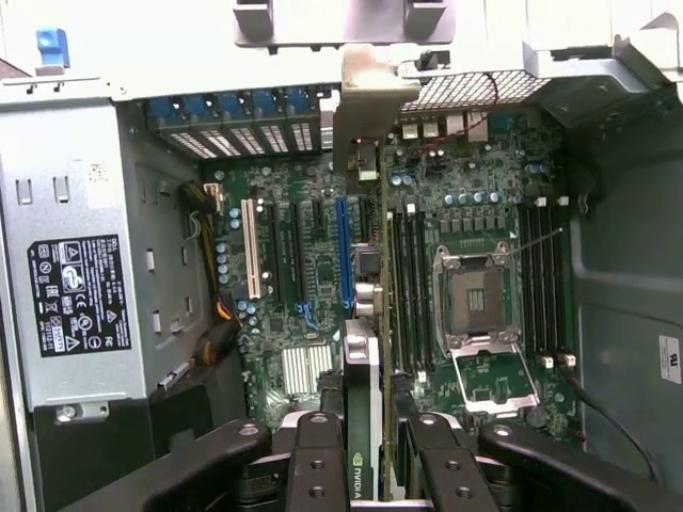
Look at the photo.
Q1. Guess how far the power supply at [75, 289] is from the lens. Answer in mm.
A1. 228 millimetres.

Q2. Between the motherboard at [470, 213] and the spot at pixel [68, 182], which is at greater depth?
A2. Probably the motherboard at [470, 213].

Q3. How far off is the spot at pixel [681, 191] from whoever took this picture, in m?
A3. That's 0.262 metres.

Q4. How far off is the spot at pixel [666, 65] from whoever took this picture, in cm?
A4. I'd estimate 23.2 centimetres.

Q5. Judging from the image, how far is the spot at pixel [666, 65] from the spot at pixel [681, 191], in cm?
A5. It comes to 7.9 centimetres.

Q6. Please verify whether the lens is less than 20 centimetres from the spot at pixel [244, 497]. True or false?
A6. true

